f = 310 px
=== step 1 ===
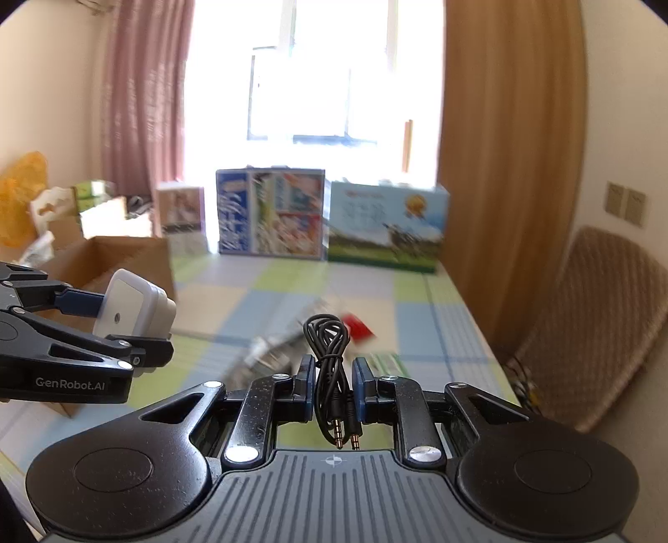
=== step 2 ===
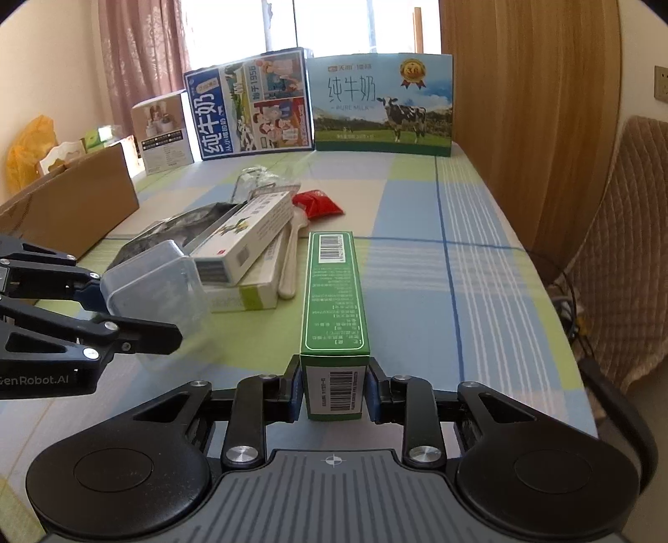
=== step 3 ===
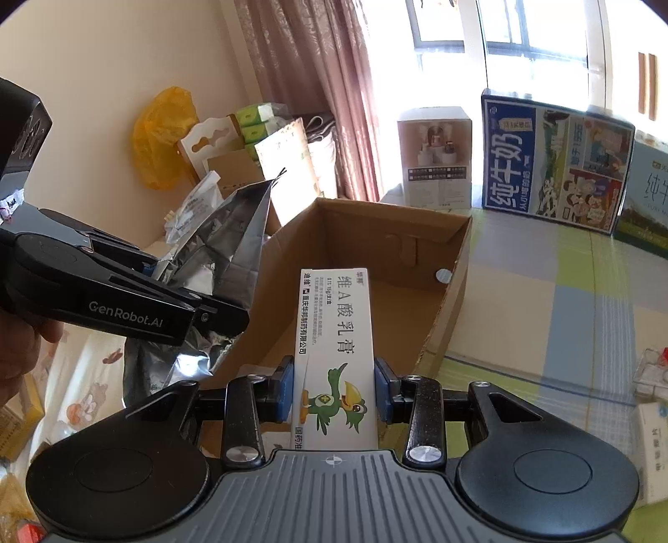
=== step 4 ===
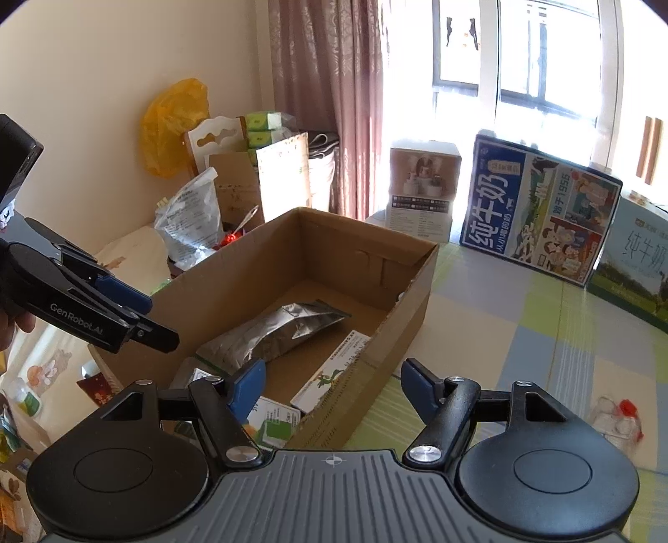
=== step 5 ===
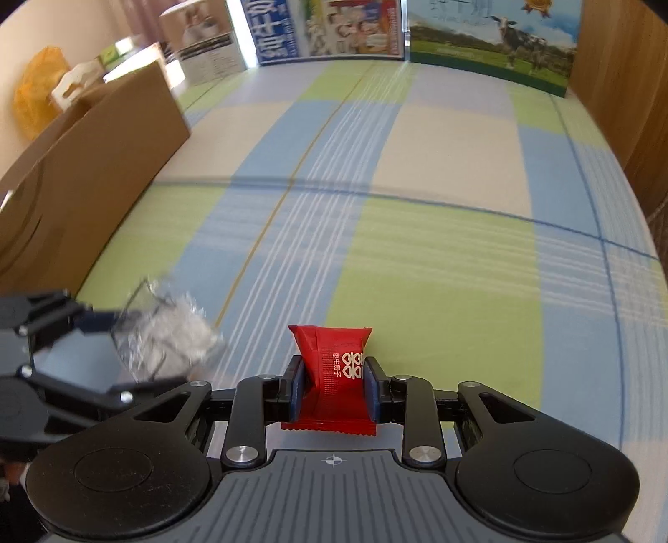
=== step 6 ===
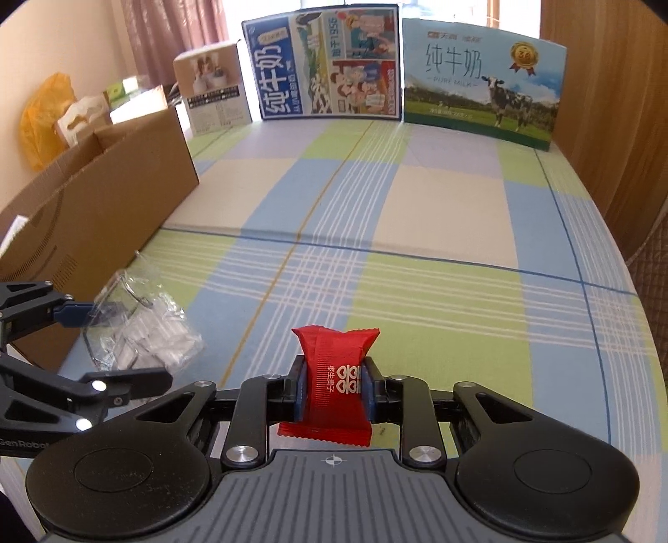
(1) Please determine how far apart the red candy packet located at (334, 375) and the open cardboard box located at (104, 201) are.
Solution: approx. 12.0 inches
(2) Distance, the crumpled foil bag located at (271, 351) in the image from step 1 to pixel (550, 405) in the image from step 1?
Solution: approx. 31.9 inches
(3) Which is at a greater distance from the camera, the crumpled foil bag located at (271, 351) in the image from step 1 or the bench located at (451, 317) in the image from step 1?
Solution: the bench
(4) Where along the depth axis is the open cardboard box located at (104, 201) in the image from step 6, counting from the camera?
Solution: approx. 10.1 inches
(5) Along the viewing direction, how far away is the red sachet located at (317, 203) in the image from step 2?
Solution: approx. 13.7 inches
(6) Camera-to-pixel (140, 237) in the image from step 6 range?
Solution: approx. 12.8 inches
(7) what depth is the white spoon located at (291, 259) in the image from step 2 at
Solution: approx. 11.2 inches
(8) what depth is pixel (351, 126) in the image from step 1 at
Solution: approx. 69.4 inches
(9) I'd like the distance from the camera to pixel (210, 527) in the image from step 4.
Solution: approx. 1.4 inches
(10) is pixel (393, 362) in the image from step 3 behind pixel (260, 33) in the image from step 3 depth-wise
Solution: no
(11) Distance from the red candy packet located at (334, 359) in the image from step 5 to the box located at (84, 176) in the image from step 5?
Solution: approx. 12.1 inches
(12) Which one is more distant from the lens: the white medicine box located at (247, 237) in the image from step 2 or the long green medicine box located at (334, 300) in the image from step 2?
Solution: the white medicine box
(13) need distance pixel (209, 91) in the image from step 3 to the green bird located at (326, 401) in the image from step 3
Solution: approx. 75.7 inches
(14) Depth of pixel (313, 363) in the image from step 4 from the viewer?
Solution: approx. 14.7 inches
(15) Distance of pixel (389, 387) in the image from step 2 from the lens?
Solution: approx. 3.8 inches
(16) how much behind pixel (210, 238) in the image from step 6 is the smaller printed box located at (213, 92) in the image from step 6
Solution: approx. 6.5 inches
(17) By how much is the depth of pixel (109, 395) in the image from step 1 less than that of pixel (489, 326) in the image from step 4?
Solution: 12.2 inches
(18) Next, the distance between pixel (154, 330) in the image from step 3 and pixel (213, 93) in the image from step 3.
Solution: approx. 74.7 inches
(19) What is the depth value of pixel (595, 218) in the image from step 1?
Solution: approx. 25.8 inches
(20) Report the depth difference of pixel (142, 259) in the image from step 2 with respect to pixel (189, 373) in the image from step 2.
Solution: approx. -1.9 inches
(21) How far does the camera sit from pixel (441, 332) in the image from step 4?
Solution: approx. 16.1 inches
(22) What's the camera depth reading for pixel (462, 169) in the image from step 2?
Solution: approx. 18.4 inches
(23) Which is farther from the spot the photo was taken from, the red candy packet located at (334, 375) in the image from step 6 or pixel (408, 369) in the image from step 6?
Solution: pixel (408, 369) in the image from step 6
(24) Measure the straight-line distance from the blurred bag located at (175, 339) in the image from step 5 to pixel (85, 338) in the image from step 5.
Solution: approx. 5.4 inches
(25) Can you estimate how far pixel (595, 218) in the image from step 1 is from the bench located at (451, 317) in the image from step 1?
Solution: approx. 24.2 inches
